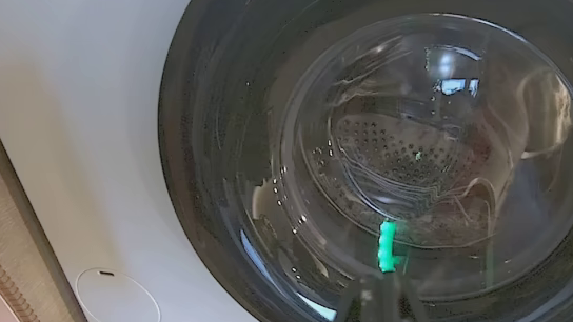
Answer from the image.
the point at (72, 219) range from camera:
25.1 inches
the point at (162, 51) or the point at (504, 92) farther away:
the point at (162, 51)
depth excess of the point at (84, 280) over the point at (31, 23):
6.1 inches
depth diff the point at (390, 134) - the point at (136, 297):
-7.2 inches
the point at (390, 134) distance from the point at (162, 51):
8.4 inches
